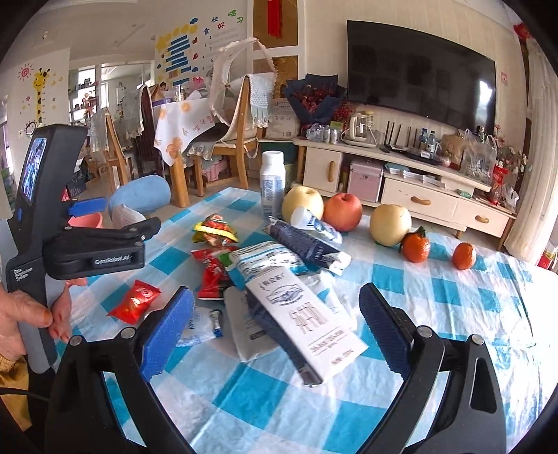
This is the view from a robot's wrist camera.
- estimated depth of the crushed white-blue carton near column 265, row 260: 26 cm
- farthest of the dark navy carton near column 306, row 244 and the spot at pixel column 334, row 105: The spot at pixel column 334, row 105
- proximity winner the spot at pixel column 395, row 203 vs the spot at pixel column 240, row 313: The spot at pixel column 240, row 313
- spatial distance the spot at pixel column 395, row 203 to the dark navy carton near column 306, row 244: 122 cm
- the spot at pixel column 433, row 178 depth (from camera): 109 cm
